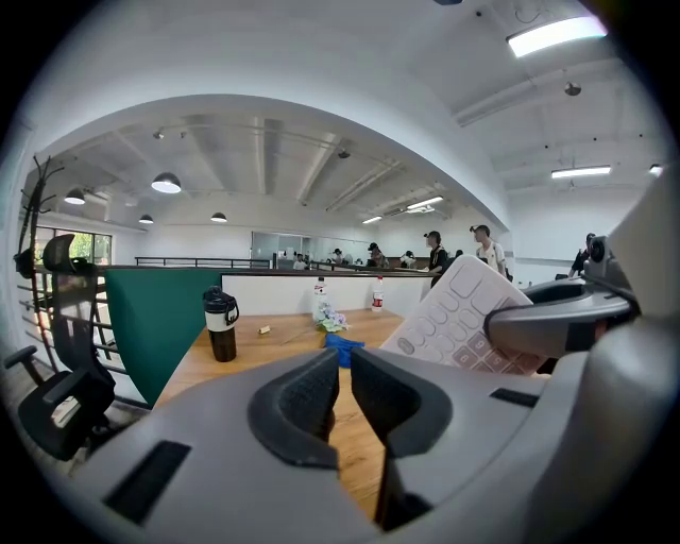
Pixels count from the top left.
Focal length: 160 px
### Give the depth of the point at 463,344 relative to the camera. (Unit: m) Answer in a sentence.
In this image, the depth of the point at 463,344 is roughly 0.10 m.

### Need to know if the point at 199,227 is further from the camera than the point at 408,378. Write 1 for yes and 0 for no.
1

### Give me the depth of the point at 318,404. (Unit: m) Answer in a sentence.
The depth at the point at 318,404 is 0.08 m.

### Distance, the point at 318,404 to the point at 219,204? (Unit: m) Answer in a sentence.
The distance of the point at 318,404 from the point at 219,204 is about 6.45 m.

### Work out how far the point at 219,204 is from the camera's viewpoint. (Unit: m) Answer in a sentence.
The camera sees the point at 219,204 at a depth of 4.47 m.

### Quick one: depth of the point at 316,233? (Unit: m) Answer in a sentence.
The point at 316,233 has a depth from the camera of 5.62 m.

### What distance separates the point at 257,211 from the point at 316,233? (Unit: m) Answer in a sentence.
The distance separating the point at 257,211 and the point at 316,233 is roughly 2.20 m.

